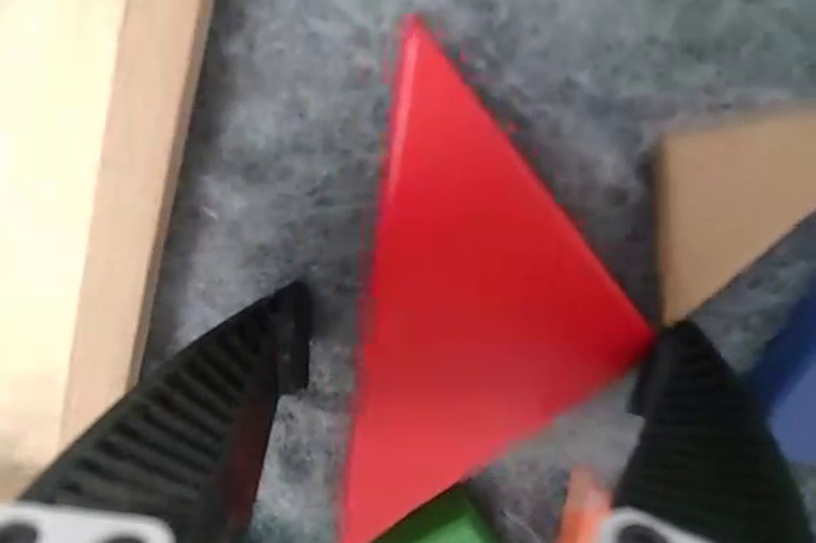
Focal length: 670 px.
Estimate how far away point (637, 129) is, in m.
0.103
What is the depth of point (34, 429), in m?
0.127
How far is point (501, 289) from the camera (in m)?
0.106
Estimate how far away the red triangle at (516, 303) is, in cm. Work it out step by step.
Real size ≈ 4.6 cm
Edges: (368, 283), (645, 321)
Size in the image = √((645 - 368)² + (321 - 283)²) = 280 px
Distance from the camera = focal length × real size / size in the image = 670 × 4.6 / 280 = 11.0 cm
